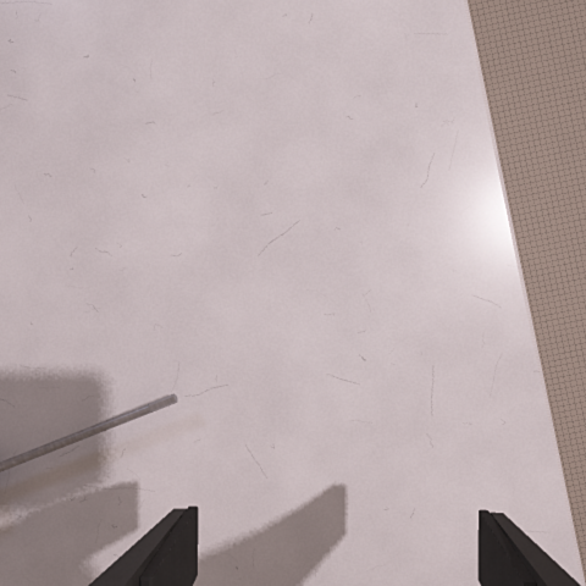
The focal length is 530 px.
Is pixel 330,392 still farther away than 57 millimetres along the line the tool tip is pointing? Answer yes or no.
Yes.
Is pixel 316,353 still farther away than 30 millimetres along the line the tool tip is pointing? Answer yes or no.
Yes.
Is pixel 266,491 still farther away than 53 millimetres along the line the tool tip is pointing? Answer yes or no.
Yes.
